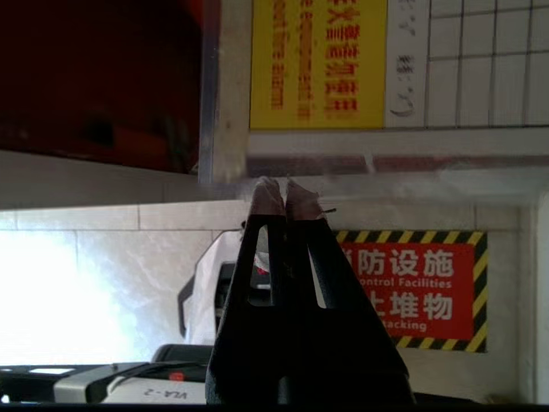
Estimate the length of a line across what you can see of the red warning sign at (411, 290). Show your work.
Actual size ≈ 39.4 cm
Edges: (411, 230), (411, 347)
Size in the image = 347 - 230 = 117 px
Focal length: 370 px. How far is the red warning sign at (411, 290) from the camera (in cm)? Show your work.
Depth = focal length × actual size / size in the image = 370 × 39.4 / 117 = 124.6 cm
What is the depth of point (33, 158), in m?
0.158
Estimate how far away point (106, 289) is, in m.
1.565
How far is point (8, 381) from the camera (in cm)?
58.3
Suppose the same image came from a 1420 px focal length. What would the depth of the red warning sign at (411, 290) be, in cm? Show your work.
Depth = focal length × actual size / size in the image = 1420 × 39.4 / 117 = 478.2 cm
